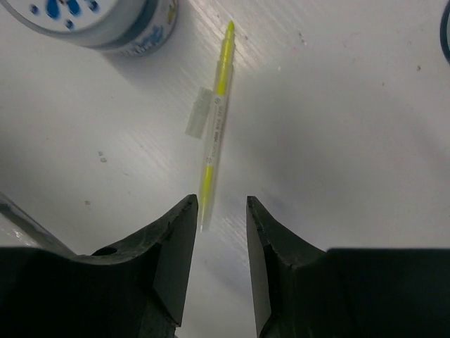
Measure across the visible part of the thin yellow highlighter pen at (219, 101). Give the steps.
Physical span ≈ 14.8 cm
Edges: (200, 230), (231, 21)
Apparent span = sqrt((231 - 200)^2 + (230 - 21)^2) = 211 px
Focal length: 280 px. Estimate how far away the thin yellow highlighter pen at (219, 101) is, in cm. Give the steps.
Distance = focal length * physical span / apparent span = 280 * 14.8 / 211 = 19.6 cm
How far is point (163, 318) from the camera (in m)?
0.09
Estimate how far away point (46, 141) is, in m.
0.20
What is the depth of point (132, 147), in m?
0.20
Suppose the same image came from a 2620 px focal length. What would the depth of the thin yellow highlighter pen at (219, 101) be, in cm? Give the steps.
Distance = focal length * physical span / apparent span = 2620 * 14.8 / 211 = 183.8 cm
